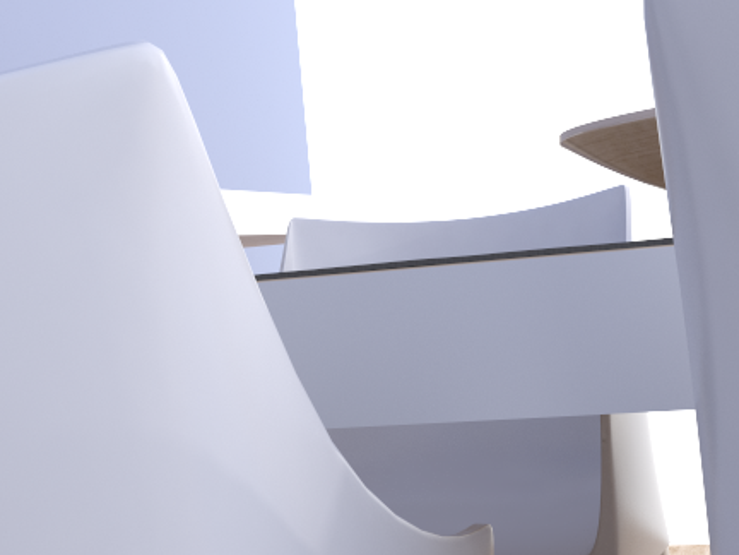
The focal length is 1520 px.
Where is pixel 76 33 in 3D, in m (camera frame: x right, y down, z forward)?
(-0.52, -0.43, 2.66)

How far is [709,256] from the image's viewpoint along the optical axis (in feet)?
1.33

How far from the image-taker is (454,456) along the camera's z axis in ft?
6.25

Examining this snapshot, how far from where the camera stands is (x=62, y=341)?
438 mm

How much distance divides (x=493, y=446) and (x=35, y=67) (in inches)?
59.7

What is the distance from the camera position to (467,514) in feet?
5.98

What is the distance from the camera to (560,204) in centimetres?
192

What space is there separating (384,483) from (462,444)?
4.3 inches

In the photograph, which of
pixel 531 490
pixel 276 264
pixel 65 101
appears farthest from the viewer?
pixel 276 264

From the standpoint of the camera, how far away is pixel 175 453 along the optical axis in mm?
453

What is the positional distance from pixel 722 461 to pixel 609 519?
3.68 feet

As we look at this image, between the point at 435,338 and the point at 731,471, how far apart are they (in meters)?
0.25

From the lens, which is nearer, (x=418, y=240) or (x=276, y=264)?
(x=418, y=240)

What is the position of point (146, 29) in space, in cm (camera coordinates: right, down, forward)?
(-44, -49, 296)

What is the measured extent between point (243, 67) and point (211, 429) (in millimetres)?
3071

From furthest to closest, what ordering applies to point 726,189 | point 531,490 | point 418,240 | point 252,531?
point 418,240 > point 531,490 > point 252,531 > point 726,189

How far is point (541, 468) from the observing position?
6.10 feet

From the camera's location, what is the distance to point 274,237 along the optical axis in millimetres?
2367

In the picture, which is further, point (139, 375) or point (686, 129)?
point (139, 375)

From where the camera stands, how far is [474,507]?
6.02 feet

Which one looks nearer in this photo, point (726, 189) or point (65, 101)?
point (726, 189)

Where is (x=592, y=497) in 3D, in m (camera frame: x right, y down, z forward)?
(0.26, 0.25, 1.79)

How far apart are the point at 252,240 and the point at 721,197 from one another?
209cm
